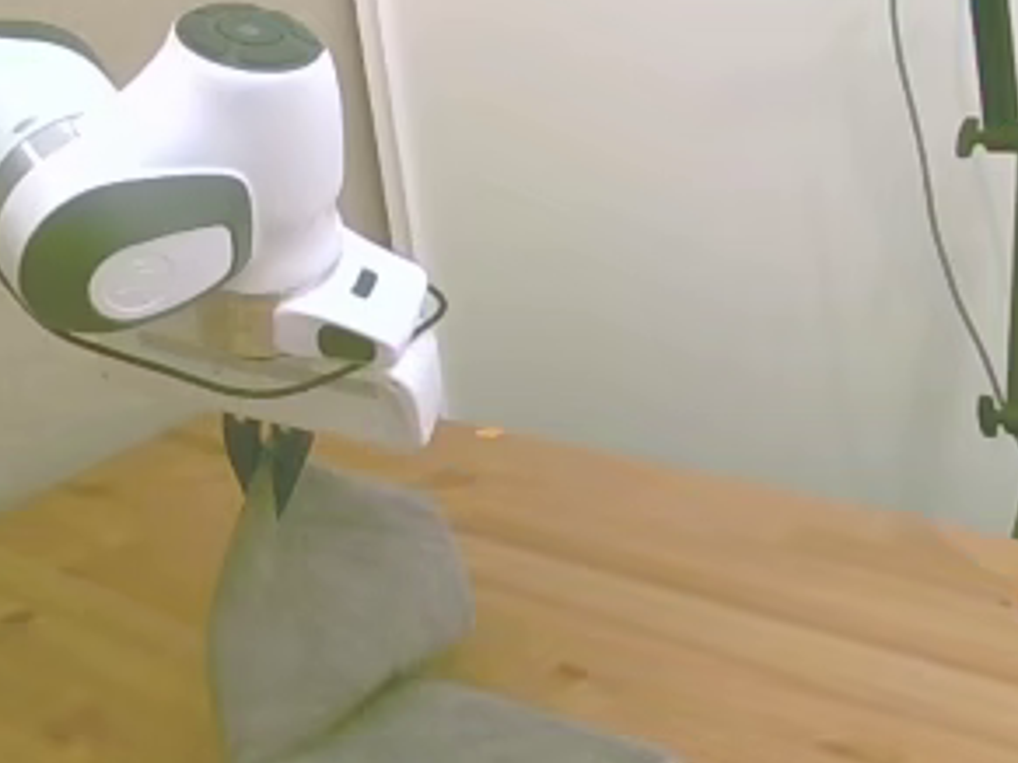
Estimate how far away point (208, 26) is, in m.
0.634
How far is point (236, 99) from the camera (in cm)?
61.8
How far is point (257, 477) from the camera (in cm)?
83.5
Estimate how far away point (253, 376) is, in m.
0.767
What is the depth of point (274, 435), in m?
0.806
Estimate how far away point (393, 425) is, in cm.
76.4
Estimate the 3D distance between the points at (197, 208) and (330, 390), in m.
0.180
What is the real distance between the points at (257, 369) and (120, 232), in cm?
18.6
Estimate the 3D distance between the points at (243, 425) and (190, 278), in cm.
19.9
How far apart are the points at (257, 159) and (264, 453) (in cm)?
25.4
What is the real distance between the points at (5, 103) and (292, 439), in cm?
26.9
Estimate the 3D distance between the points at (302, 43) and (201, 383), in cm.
23.6
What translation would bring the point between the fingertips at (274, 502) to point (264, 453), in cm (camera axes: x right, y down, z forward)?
-0.1, -3.7, -3.9
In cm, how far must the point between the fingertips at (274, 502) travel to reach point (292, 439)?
8.0
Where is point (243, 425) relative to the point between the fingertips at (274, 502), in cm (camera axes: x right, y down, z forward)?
-1.0, -5.7, -5.7
